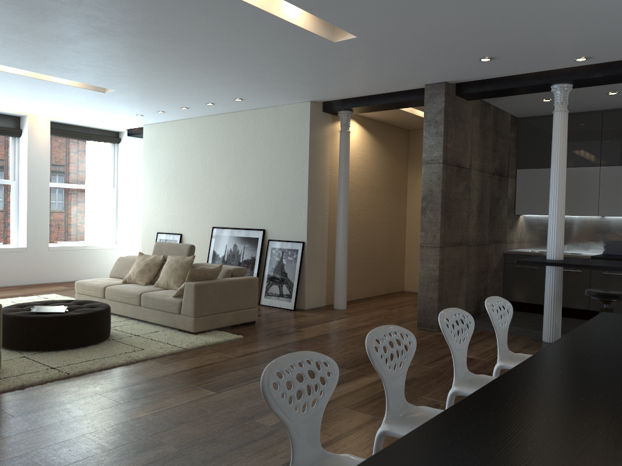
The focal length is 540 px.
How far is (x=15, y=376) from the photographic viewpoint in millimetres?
4286

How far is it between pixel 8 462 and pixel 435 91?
5578mm

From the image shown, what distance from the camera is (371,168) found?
8997 mm

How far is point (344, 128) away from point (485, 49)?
294 centimetres

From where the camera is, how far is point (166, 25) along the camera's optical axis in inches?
186

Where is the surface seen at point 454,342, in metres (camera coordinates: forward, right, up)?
(3.01, 0.80, -0.61)

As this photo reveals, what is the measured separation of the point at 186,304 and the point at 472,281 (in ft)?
12.5

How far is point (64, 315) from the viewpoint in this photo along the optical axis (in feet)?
16.7

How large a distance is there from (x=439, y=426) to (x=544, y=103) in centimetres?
688

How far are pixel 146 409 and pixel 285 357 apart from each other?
212cm

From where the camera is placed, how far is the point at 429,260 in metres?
6.54

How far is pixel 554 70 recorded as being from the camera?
591 centimetres

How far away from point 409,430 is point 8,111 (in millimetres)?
9320

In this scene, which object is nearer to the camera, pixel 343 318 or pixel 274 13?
pixel 274 13

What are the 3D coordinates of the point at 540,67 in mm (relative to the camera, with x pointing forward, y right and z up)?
(5715, 2439, 1756)

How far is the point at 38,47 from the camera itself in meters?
5.47

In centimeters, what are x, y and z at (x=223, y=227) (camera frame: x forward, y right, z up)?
(881, -144, 9)

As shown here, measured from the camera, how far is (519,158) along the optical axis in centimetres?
849

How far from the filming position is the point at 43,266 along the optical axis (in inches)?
385

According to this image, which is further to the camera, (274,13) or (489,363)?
(489,363)

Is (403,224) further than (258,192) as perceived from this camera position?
Yes

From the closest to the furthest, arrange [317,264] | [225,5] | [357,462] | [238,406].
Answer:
1. [357,462]
2. [238,406]
3. [225,5]
4. [317,264]

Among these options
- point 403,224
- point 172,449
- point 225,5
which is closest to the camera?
point 172,449
